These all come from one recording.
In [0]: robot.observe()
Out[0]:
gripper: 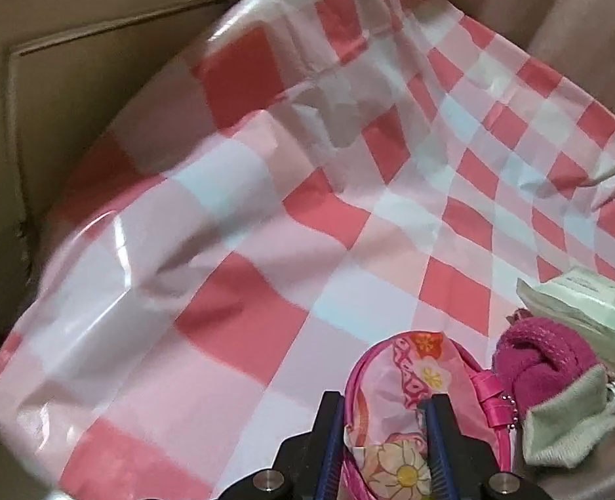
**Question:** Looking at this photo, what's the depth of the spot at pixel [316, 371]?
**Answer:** approx. 20 cm

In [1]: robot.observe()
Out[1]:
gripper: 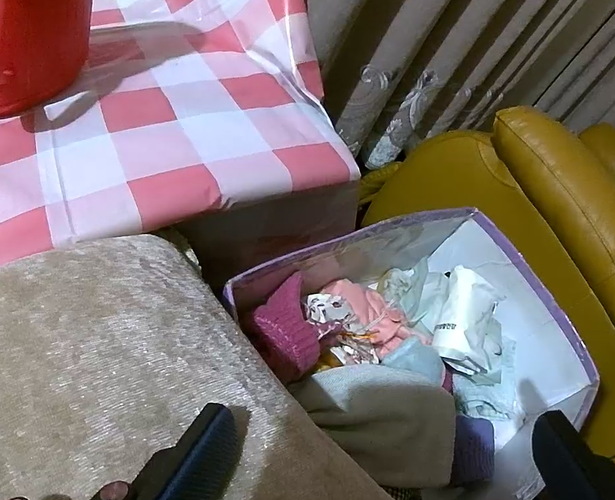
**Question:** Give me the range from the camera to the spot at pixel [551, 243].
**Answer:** approx. 53 cm

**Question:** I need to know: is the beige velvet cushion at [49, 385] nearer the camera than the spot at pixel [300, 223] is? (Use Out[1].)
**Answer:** yes

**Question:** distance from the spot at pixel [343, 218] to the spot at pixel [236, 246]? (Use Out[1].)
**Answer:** approx. 11 cm

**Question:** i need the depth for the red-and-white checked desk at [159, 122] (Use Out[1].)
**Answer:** approx. 29 cm

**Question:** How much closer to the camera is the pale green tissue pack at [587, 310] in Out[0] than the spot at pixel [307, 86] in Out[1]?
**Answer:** 16 cm

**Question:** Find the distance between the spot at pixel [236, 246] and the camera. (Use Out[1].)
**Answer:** approx. 33 cm

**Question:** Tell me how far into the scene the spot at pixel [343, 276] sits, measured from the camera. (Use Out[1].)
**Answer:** approx. 38 cm

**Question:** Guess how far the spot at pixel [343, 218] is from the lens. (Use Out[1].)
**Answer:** approx. 38 cm

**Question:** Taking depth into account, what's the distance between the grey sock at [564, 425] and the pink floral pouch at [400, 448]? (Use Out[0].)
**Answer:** approx. 14 cm

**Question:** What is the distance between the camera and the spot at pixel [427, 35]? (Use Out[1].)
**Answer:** approx. 83 cm

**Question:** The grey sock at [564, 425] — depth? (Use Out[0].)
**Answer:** approx. 18 cm

